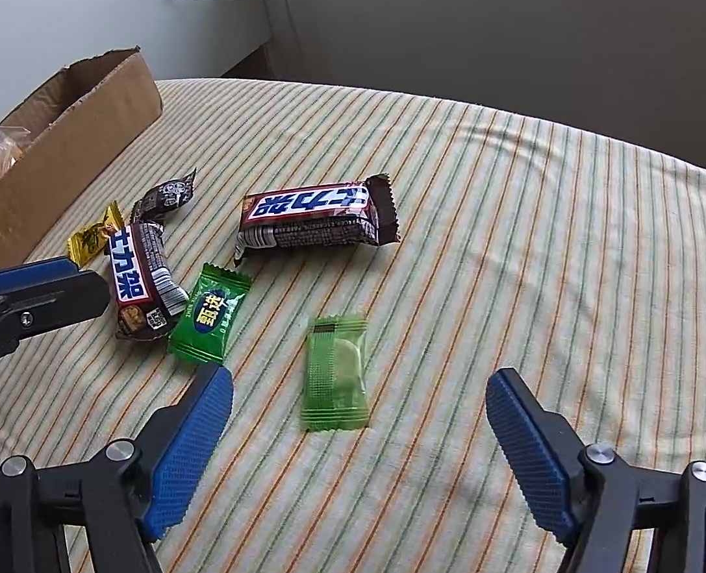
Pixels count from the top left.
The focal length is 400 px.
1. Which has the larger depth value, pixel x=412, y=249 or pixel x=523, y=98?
pixel x=523, y=98
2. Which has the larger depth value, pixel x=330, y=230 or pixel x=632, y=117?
pixel x=632, y=117
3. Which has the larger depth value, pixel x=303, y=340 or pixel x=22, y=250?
pixel x=22, y=250
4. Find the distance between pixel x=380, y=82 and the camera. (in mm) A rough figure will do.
645
